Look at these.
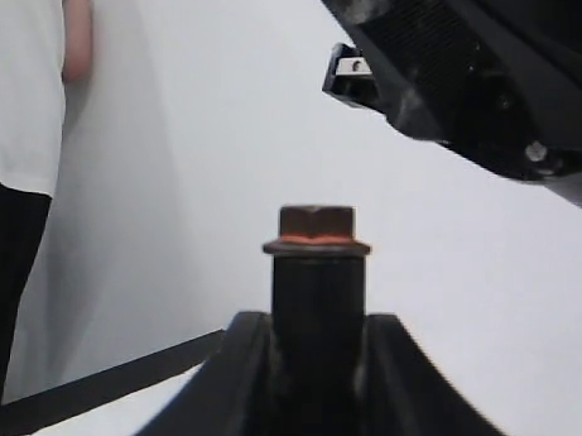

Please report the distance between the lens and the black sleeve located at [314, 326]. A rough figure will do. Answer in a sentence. Looking through the camera, the black sleeve located at [314, 326] is about 11 centimetres away.
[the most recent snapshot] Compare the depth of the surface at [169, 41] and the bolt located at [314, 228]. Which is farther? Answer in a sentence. Of the surface at [169, 41] and the bolt located at [314, 228], the more distant from the viewpoint is the surface at [169, 41].
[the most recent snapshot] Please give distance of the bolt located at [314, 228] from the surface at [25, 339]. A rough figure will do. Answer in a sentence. The straight-line distance between the bolt located at [314, 228] and the surface at [25, 339] is 120 centimetres.
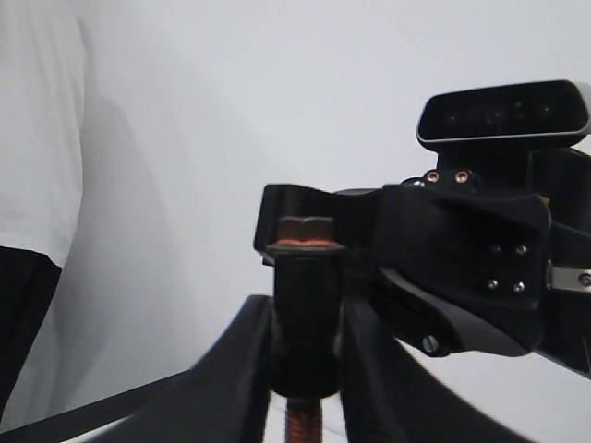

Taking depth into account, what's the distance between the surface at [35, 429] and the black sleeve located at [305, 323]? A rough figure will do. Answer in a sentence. The 3D distance between the surface at [35, 429] and the black sleeve located at [305, 323] comes to 68 centimetres.
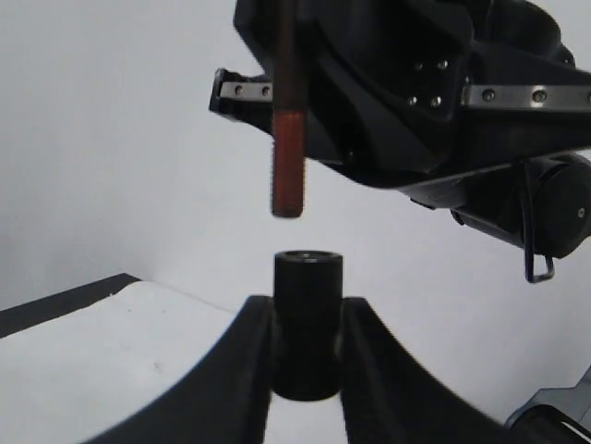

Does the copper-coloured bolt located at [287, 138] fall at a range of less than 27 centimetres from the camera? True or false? True.
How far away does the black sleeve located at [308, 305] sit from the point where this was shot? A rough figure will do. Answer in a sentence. From the viewpoint of this photo, the black sleeve located at [308, 305] is 11 centimetres away.
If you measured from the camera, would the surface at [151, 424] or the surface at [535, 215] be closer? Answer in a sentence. The nearer to the camera, of the surface at [151, 424] and the surface at [535, 215], is the surface at [151, 424].
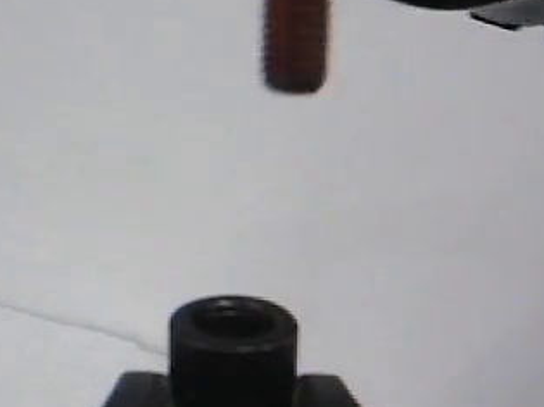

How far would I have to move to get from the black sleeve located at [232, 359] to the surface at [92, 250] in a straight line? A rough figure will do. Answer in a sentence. Measured point to point, the black sleeve located at [232, 359] and the surface at [92, 250] are 62 centimetres apart.
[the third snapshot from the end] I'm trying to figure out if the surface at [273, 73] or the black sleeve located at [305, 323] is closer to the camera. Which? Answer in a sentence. Between the black sleeve located at [305, 323] and the surface at [273, 73], the nearer to the camera turns out to be the black sleeve located at [305, 323].
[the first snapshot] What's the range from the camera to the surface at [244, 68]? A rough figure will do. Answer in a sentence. The photo places the surface at [244, 68] at a depth of 80 centimetres.
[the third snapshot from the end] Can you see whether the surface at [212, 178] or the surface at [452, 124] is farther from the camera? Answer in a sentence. Ranking the surface at [212, 178] and the surface at [452, 124] by depth, the farther comes out as the surface at [212, 178].
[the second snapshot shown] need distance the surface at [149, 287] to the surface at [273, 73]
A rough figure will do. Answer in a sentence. A string stretched from the surface at [149, 287] to the surface at [273, 73] would measure 48 centimetres.
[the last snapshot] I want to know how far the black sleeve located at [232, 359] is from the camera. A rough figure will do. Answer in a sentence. In camera coordinates, the black sleeve located at [232, 359] has a depth of 11 centimetres.
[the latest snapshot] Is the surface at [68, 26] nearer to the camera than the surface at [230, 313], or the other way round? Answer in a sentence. Comparing how far the surface at [230, 313] and the surface at [68, 26] are from the camera, the nearer is the surface at [230, 313].
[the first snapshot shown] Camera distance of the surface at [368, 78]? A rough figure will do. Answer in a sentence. In camera coordinates, the surface at [368, 78] has a depth of 23 centimetres.
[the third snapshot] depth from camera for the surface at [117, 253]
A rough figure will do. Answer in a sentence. Looking through the camera, the surface at [117, 253] is about 86 centimetres away.
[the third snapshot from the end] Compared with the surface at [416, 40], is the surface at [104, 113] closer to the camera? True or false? False.
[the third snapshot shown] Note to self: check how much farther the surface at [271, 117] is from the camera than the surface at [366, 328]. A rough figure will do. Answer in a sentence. Relative to the surface at [366, 328], the surface at [271, 117] is further back by 11 centimetres.
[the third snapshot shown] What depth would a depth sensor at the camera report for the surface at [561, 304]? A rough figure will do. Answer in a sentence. The distance from the camera to the surface at [561, 304] is 61 centimetres.
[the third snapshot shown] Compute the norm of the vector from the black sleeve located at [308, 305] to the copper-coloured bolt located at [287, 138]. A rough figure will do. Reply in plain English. Straight-line distance, the black sleeve located at [308, 305] to the copper-coloured bolt located at [287, 138]: 4 centimetres.
